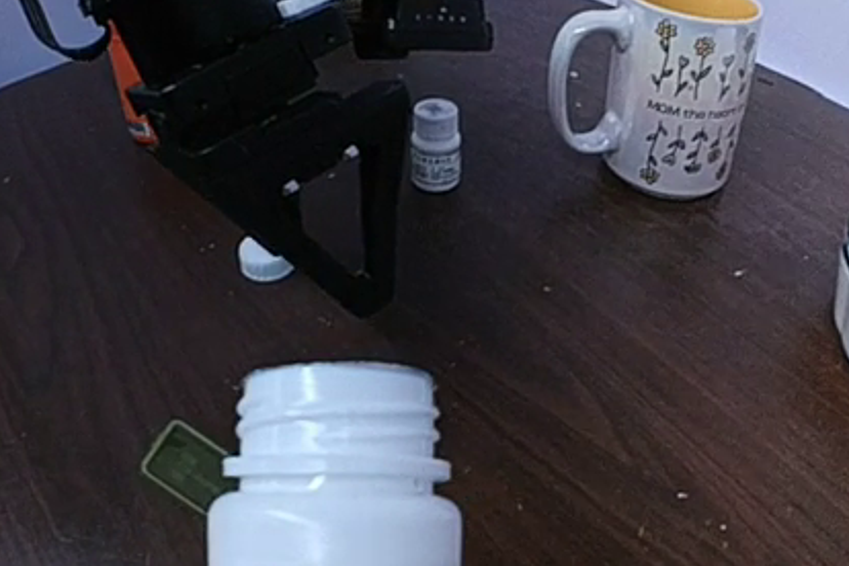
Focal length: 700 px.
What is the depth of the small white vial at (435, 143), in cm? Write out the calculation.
True size ≈ 5.7 cm
Edge pixels: (435, 97), (435, 193)
Size in pixels = 193 − 97 = 96 px
Depth = focal length × true size / size in pixels = 700 × 5.7 / 96 = 41.6 cm
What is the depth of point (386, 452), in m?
0.081
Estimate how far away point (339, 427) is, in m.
0.082
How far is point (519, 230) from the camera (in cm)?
38.0
